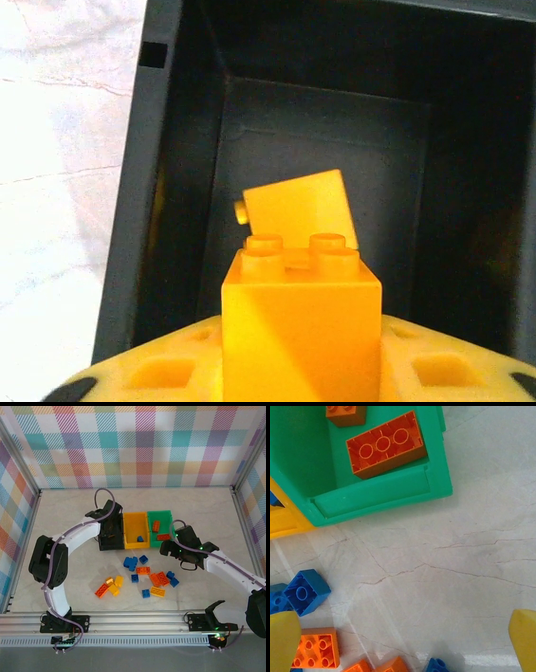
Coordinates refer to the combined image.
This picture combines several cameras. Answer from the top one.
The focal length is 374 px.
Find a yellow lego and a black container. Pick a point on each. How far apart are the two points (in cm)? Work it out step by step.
Yellow lego: at (301, 338), depth ≈ 7.5 cm
Black container: at (143, 205), depth ≈ 9.8 cm
Difference across the image ≈ 4.9 cm
Depth difference = 9.8 − 7.5 = 2.3 cm
Straight-line distance = √(difference across the image² + depth difference²) = √(4.9² + 2.3²) = 5.4 cm
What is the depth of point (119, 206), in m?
0.10
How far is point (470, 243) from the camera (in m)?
0.13
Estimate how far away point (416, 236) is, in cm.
17.7
